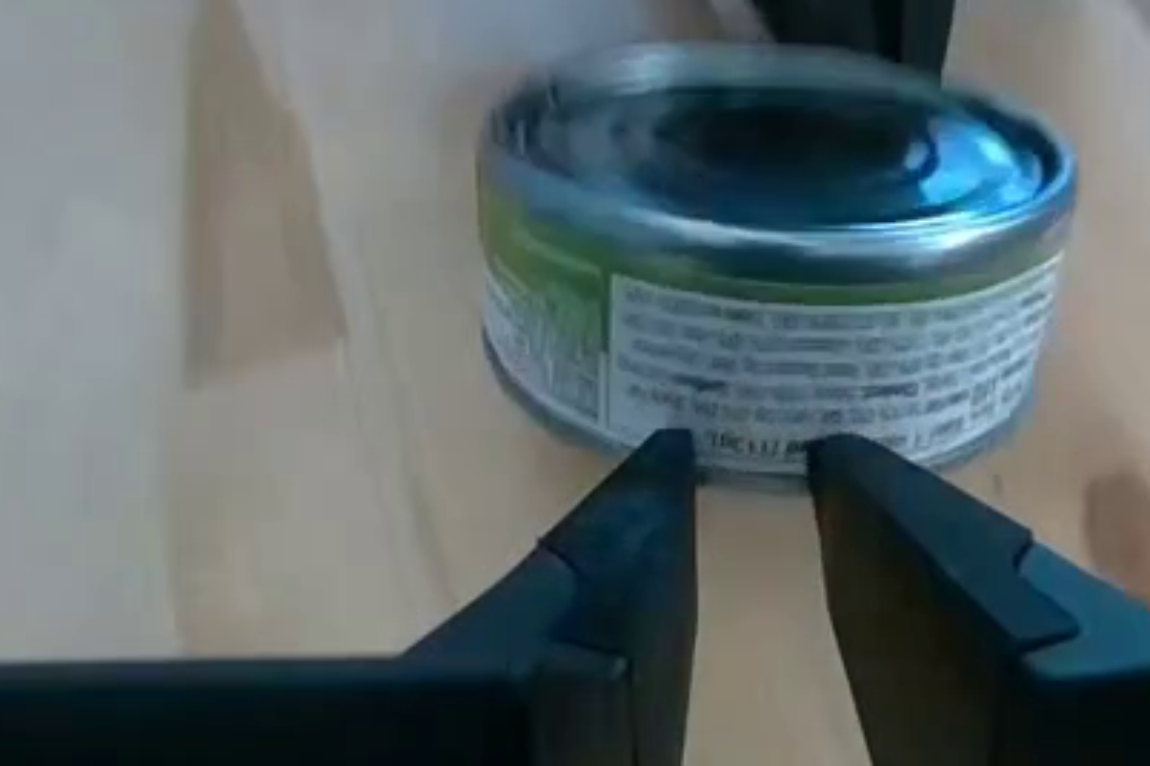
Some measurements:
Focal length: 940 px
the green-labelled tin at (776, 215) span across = 7 centimetres
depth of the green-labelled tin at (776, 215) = 11 centimetres
